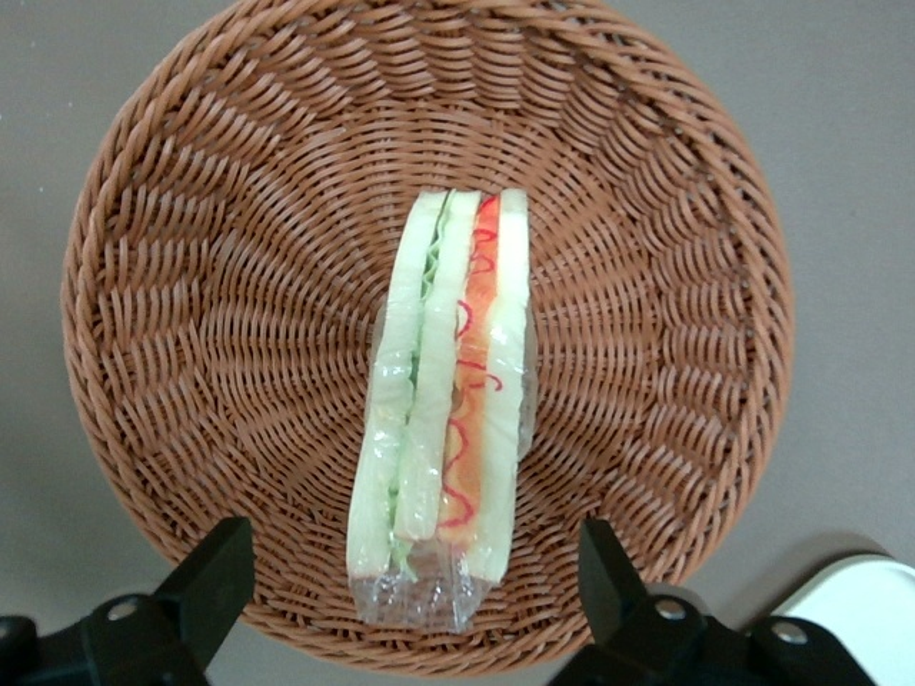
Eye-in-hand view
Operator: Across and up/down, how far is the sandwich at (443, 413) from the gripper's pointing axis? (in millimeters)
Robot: right: 7 millimeters, then up: 31 millimeters
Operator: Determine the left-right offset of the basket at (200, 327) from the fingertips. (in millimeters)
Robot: left: 115 millimeters
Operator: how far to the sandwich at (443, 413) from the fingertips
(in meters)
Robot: 0.035 meters
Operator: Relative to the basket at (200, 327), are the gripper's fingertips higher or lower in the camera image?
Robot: lower
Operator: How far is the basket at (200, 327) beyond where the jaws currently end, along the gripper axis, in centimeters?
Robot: 11.6 centimeters
